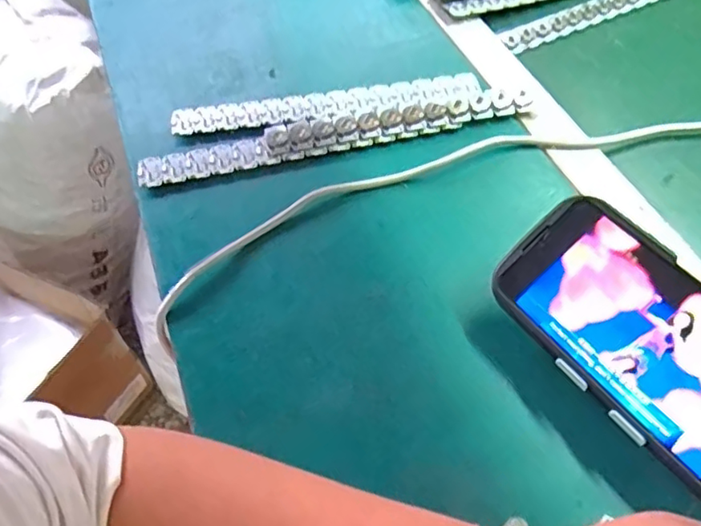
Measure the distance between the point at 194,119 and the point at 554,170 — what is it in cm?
28.8

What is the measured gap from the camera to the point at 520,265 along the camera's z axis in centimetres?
35.1

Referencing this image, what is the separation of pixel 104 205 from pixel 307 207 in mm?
718

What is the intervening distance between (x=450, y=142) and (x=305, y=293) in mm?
174

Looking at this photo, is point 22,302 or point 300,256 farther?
point 22,302

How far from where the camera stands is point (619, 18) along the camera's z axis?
22.24 inches

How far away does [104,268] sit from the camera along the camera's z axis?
1.141m

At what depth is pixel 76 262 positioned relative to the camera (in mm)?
1101

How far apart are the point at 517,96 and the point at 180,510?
392 mm

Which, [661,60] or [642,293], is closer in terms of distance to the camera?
[642,293]

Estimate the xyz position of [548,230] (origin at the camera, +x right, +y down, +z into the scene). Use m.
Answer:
(0.118, -0.019, 0.349)

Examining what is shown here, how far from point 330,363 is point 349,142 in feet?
0.610

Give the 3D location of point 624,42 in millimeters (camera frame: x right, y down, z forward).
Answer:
(257, -207, 549)

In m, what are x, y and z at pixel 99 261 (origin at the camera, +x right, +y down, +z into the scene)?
(-0.481, -0.002, 1.122)

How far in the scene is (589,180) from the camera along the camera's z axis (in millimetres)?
432

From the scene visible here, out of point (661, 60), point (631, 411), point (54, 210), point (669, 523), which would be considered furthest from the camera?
point (54, 210)

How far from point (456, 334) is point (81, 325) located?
0.787 metres

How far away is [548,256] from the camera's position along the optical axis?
13.60 inches

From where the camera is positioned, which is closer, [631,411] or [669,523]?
[669,523]

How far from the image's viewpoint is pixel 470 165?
44.5 centimetres

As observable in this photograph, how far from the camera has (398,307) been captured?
14.88 inches

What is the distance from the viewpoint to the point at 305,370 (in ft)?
1.166

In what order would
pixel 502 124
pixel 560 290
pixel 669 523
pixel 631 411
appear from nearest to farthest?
pixel 669 523 < pixel 631 411 < pixel 560 290 < pixel 502 124
